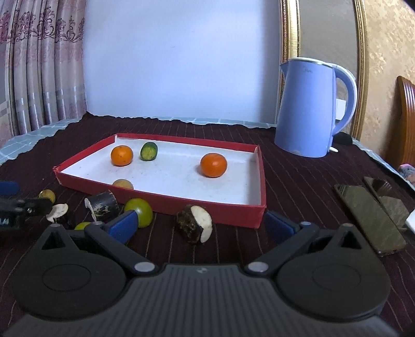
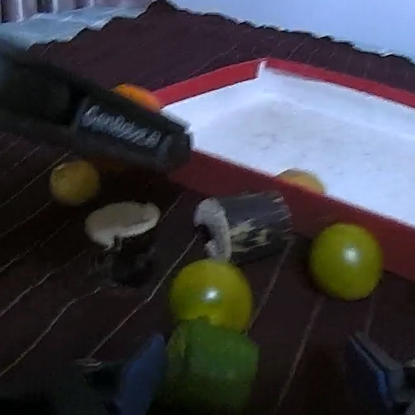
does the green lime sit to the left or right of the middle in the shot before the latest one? Left.
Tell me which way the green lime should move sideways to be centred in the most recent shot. Left.
